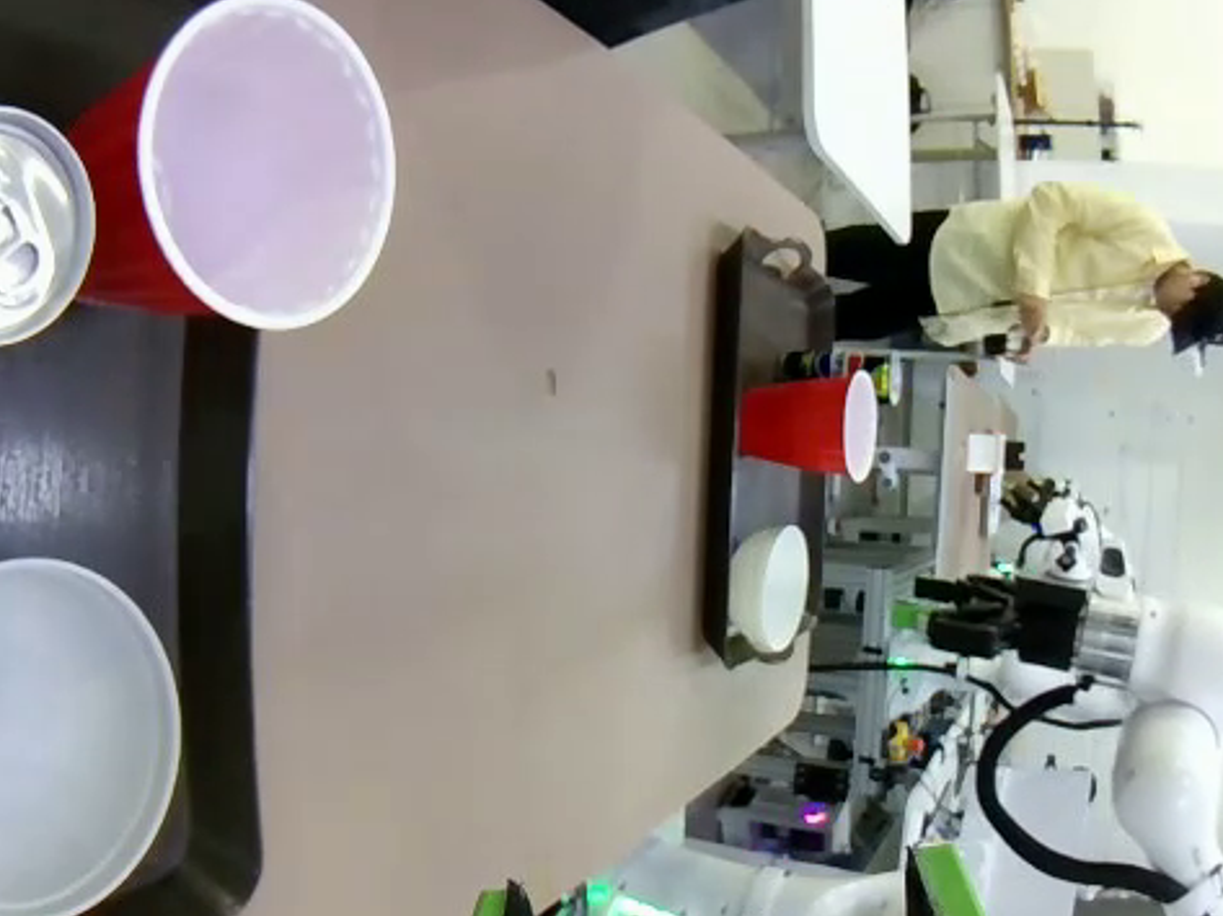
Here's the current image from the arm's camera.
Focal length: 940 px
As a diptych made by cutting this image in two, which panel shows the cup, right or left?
Right.
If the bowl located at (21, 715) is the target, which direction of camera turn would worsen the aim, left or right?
Right.
